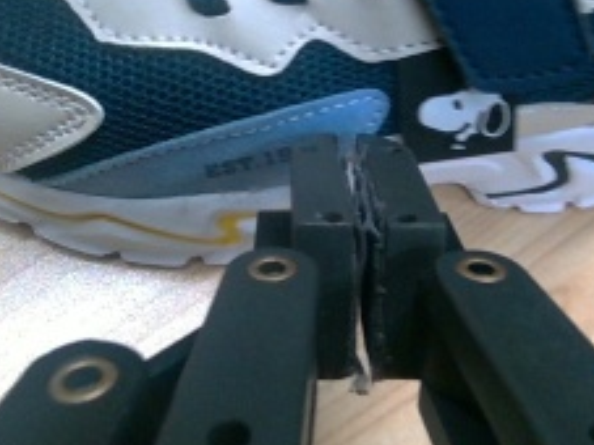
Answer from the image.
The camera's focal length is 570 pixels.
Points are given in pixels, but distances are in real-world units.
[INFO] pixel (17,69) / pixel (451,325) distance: 83 mm
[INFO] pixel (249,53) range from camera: 102 mm
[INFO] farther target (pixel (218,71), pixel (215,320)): pixel (218,71)
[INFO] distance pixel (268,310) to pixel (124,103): 54 mm
